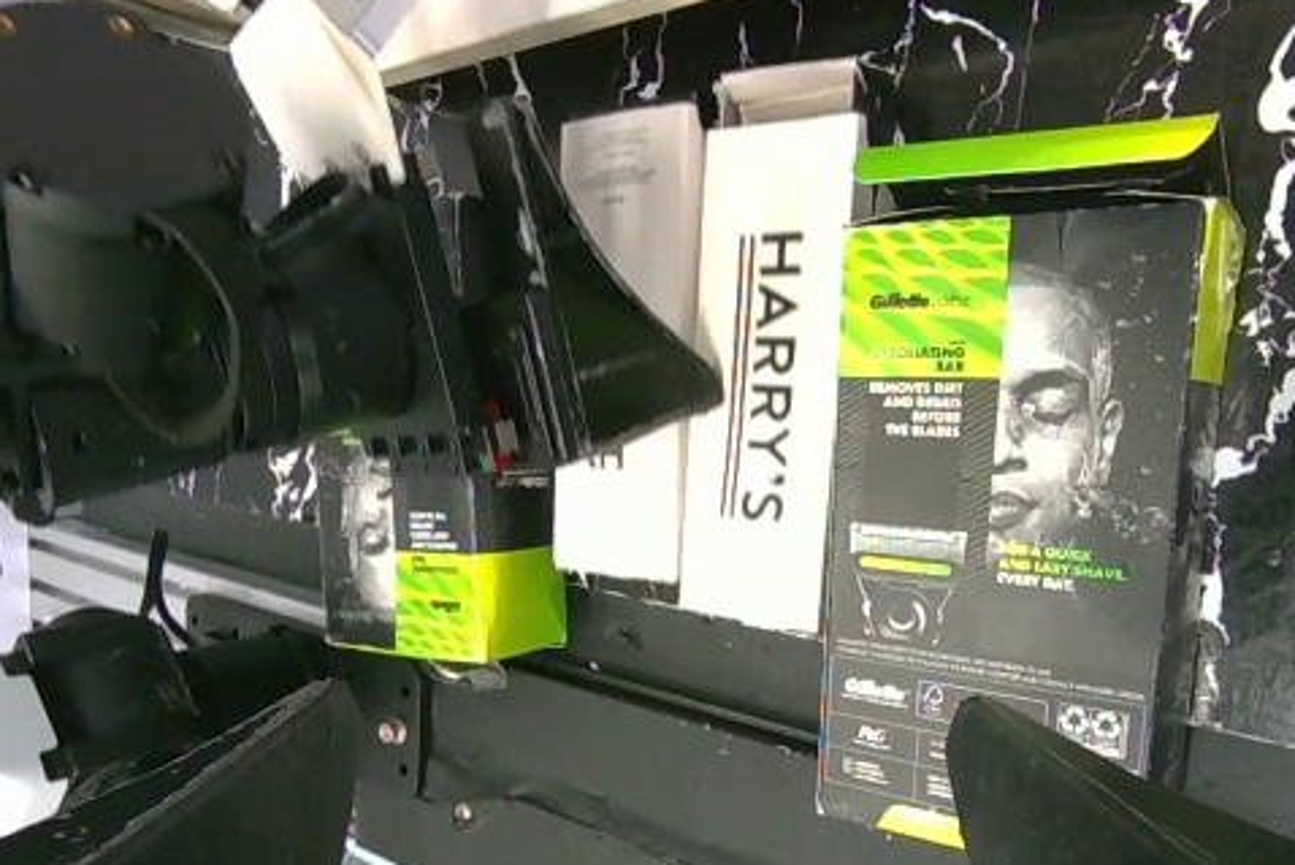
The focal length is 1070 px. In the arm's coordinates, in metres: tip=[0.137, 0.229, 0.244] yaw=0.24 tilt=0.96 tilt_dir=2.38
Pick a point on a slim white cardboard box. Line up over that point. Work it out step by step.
Slim white cardboard box: at (781, 155)
Going straight down, the gripper lands at: (1045, 600)
Error right in the picture: about -0.092 m
Error up in the picture: about 0.137 m
Picture right, in the arm's axes = (cos(yaw), sin(yaw)) = (cos(0.24), sin(0.24)) = (0.971, 0.238)
Picture up, in the arm's axes = (-sin(yaw), cos(yaw)) = (-0.238, 0.971)
Move = error right * picture right + error up * picture up = -0.092 * (0.971, 0.238) + 0.137 * (-0.238, 0.971) = (-0.122, 0.111) m
New position = tip + move = (0.137, 0.229) + (-0.122, 0.111) = (0.015, 0.340) m
Length of the move = sqrt((-0.122)^2 + 0.111^2) = 0.165 m
Lined up before the move (within 0.02 m)? 0.165 >= 0.02, so no
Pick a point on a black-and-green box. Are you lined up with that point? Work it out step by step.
Black-and-green box: at (1038, 305)
Going straight down, the gripper lands at: (1045, 600)
Error right in the picture: about -0.003 m
Error up in the picture: about 0.079 m
Picture right, in the arm's axes = (cos(yaw), sin(yaw)) = (cos(0.24), sin(0.24)) = (0.971, 0.238)
Picture up, in the arm's axes = (-sin(yaw), cos(yaw)) = (-0.238, 0.971)
Move = error right * picture right + error up * picture up = -0.003 * (0.971, 0.238) + 0.079 * (-0.238, 0.971) = (-0.022, 0.076) m
New position = tip + move = (0.137, 0.229) + (-0.022, 0.076) = (0.115, 0.305) m
Length of the move = sqrt((-0.022)^2 + 0.076^2) = 0.079 m
Lined up (within 0.02 m)? 0.079 >= 0.02, so no
